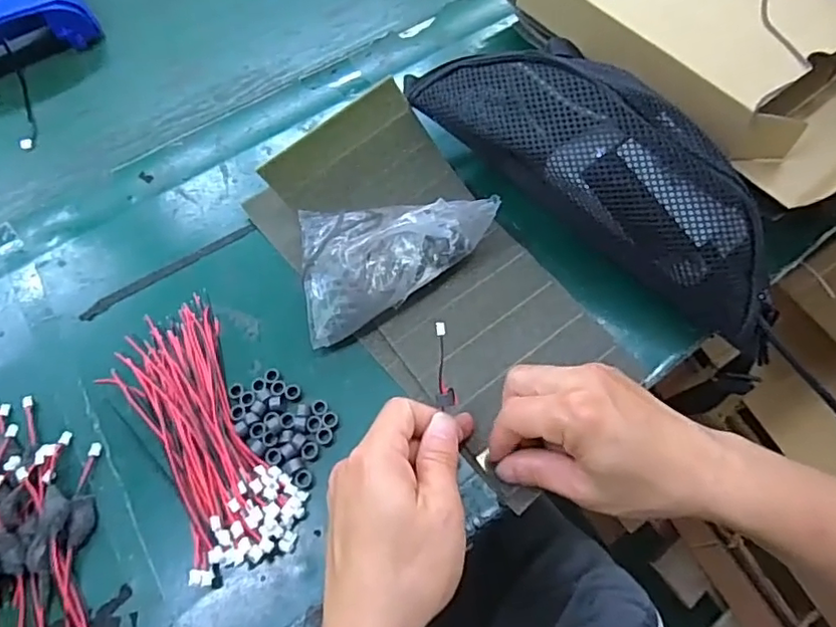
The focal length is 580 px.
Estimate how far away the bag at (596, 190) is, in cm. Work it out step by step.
Opposite edges: (463, 56), (749, 389)
Actual span ~ 30.4 cm
Apparent span = sqrt((749 - 463)**2 + (389 - 56)**2) = 439 px
Depth = focal length * actual span / apparent span = 580 * 30.4 / 439 = 40.2 cm
